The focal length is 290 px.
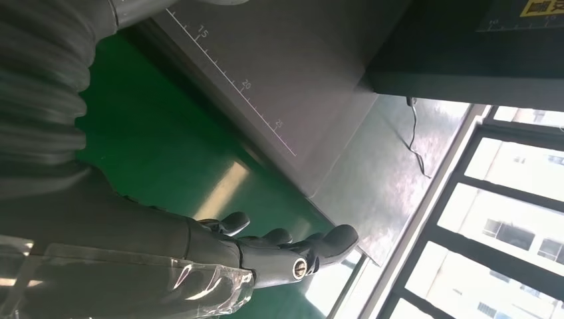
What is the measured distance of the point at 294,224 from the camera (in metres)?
0.38

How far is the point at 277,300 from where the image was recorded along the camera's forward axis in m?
0.44

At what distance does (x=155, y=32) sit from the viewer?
17.0cm

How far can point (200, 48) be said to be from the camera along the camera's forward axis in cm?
18.9

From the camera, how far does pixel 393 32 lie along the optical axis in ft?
1.05

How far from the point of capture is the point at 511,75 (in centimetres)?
22.8

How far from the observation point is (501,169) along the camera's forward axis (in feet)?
6.46

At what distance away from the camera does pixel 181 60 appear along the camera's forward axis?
185 mm

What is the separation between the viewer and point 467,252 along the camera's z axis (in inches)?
73.49
